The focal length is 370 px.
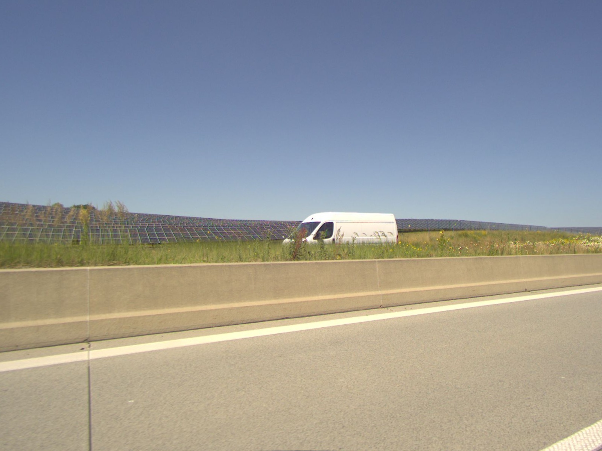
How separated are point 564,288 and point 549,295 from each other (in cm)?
149

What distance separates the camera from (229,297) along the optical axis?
19.0 feet

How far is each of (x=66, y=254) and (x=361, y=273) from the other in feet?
15.9

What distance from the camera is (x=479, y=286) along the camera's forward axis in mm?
8839

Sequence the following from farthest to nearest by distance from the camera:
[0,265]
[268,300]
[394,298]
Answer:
[394,298], [268,300], [0,265]

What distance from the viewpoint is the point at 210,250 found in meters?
8.15

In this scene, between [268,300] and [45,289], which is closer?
[45,289]

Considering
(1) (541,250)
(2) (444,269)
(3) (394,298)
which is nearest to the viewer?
(3) (394,298)

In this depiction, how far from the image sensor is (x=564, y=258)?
11134mm

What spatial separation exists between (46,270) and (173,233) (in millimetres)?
4284

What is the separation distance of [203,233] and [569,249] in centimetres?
1131

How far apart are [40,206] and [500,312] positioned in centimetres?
749

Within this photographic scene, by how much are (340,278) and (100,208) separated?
13.5ft

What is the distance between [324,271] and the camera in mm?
6728

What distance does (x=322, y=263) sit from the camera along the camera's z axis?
6746 millimetres

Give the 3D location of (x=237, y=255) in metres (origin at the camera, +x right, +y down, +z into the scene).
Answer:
(-1.26, 0.58, 7.32)

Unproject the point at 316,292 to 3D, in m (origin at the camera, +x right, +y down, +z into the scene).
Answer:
(0.28, 1.15, 6.56)

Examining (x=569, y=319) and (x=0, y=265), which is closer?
(x=0, y=265)

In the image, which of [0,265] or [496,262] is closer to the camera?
[0,265]

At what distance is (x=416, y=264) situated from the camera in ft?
26.0

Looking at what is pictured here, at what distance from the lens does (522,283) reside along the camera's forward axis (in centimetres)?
980

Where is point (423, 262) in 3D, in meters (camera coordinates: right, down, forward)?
(2.70, 0.78, 8.10)

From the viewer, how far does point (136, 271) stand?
17.0 feet
